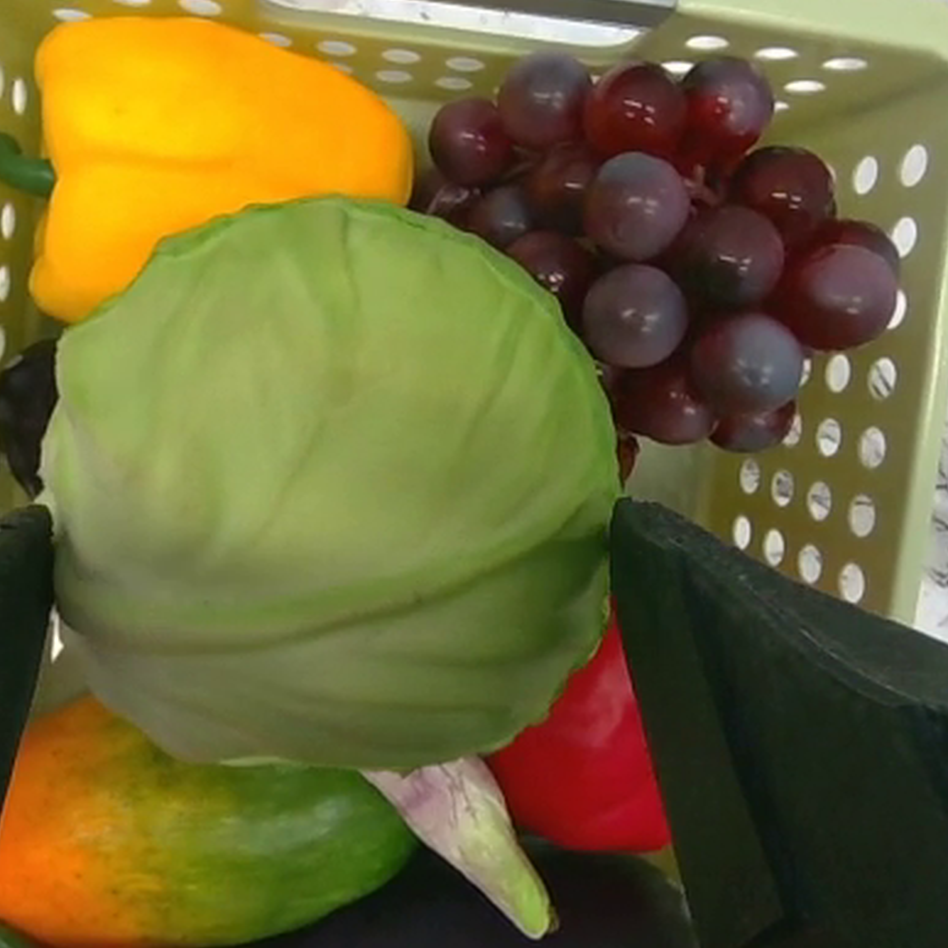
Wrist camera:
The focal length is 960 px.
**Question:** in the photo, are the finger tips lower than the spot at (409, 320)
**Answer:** Yes

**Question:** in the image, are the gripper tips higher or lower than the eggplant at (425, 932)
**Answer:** Higher

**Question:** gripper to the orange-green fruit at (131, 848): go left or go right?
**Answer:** Left

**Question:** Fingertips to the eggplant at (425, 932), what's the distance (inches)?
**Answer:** About 5.2 inches

